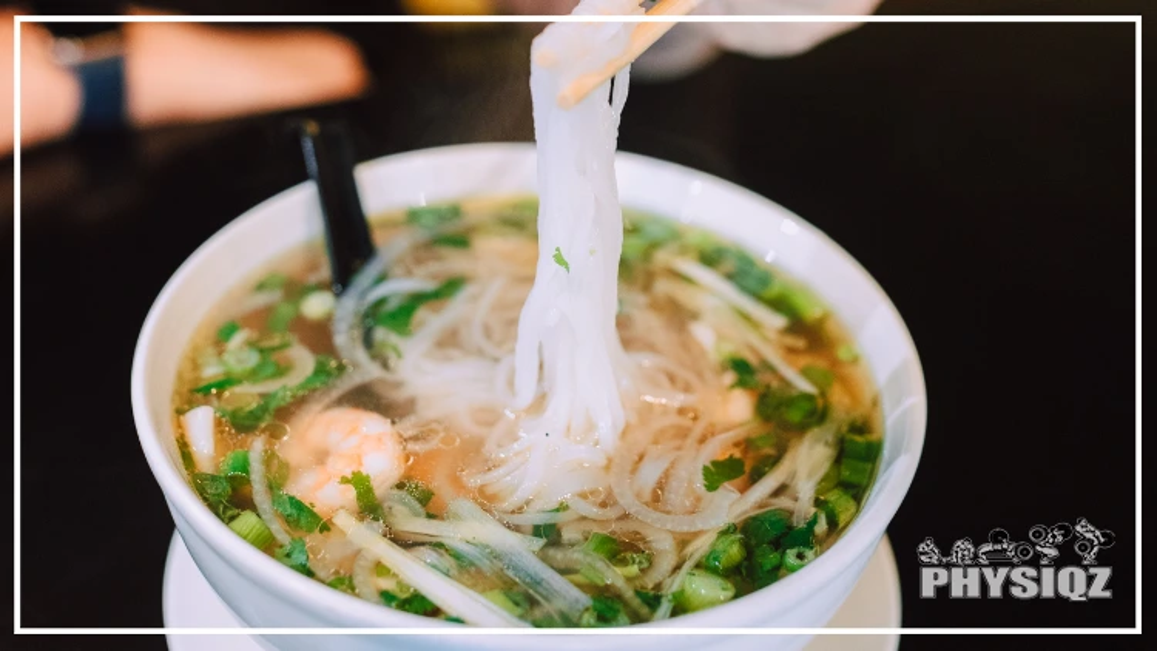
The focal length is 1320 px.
Input: How wide is the shrimp at pixel (x=343, y=457), so I know how far to open the claw in centimeters? Roughly is fine. Format: JSON
Output: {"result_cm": 3}
Input: Is the spoon or the shrimp at pixel (x=343, y=457) the nearer one? Format: JSON
Output: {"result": "shrimp"}
